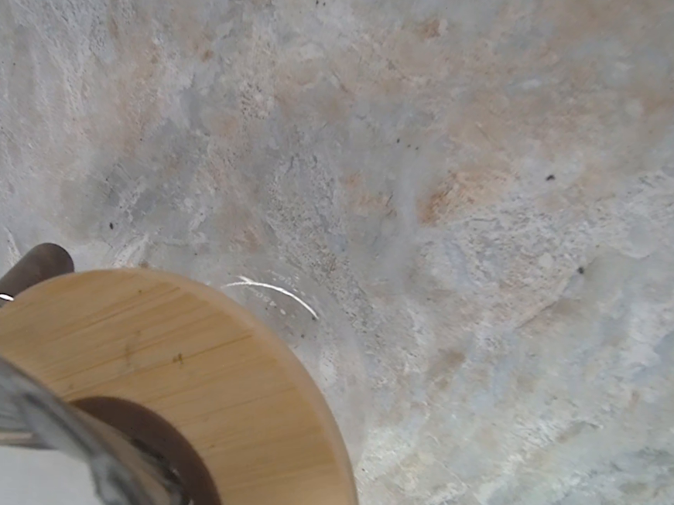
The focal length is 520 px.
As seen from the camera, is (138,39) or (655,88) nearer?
(655,88)

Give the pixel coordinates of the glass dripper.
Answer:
[216, 383]

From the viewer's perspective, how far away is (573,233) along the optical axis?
0.218 meters

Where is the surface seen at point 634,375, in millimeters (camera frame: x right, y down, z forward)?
(108, 45, 215)

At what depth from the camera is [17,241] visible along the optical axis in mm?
256

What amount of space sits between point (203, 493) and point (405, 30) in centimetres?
18.4

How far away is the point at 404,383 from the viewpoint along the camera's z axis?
0.745ft

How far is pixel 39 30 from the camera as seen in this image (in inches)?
9.96

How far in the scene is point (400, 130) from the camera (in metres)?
0.228

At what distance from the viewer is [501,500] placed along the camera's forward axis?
0.726 ft

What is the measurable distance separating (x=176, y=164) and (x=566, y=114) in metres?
0.159

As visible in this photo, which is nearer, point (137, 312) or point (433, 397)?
point (137, 312)

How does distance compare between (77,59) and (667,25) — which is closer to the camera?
(667,25)

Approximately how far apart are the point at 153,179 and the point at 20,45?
0.098 metres

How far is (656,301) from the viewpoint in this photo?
8.43 inches

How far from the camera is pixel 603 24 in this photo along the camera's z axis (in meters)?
0.217

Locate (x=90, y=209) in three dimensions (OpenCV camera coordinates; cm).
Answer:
(-12.4, -2.0, 25.0)

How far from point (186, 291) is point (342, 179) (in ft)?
0.418
